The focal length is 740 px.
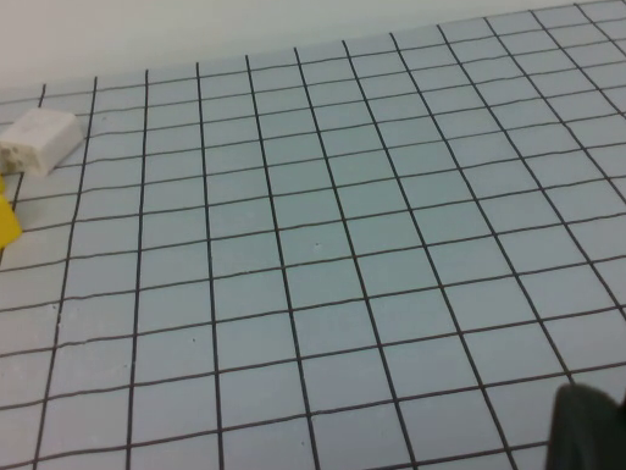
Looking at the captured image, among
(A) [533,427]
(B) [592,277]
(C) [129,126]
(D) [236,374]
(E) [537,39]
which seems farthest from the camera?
(E) [537,39]

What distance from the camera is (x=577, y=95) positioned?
2.188 ft

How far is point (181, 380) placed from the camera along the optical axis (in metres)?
0.442

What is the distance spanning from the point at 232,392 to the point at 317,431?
0.058 metres

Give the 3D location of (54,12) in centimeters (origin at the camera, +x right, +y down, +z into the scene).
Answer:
(-24.4, -21.0, 70.7)

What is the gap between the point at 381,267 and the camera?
0.508 meters

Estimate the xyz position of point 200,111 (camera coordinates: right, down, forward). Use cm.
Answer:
(-10.3, -11.3, 68.1)

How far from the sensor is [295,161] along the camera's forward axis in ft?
2.005

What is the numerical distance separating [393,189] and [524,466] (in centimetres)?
24.8

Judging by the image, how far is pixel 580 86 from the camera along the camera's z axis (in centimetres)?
68.0

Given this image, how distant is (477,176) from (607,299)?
150 mm

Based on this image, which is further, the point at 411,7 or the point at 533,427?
the point at 411,7

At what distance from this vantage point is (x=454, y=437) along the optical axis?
1.321 feet

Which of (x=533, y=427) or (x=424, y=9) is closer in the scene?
(x=533, y=427)

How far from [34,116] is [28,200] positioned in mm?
88

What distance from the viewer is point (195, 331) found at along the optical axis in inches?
18.57

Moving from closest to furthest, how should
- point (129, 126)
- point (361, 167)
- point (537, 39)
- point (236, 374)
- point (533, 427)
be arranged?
point (533, 427), point (236, 374), point (361, 167), point (129, 126), point (537, 39)

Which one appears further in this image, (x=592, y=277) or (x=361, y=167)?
(x=361, y=167)

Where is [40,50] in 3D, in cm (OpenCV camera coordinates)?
(-26.4, -17.9, 72.6)

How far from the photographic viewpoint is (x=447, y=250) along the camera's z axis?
518 mm

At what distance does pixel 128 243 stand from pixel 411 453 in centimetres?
26.2

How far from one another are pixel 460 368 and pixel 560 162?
0.759 ft

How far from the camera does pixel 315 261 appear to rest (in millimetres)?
516
